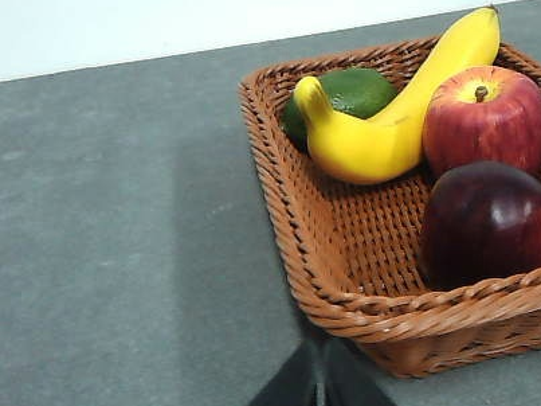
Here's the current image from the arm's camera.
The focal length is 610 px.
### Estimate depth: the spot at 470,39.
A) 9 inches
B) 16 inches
B

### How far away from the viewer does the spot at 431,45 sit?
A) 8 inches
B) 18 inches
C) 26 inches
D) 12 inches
B

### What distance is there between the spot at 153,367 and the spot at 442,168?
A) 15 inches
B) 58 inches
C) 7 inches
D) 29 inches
C

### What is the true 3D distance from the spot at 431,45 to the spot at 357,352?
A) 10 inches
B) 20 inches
A

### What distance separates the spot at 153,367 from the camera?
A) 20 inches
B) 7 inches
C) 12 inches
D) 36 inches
C

